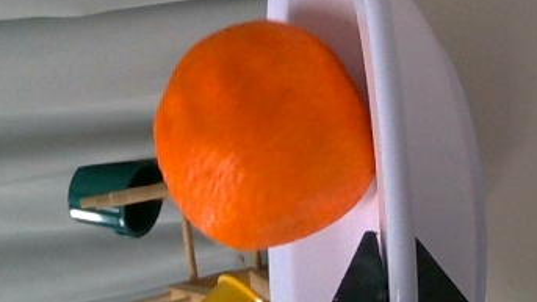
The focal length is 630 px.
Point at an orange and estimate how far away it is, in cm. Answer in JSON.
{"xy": [262, 132], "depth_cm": 15.5}
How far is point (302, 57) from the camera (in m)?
0.167
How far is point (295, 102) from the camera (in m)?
0.158
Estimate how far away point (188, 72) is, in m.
0.170
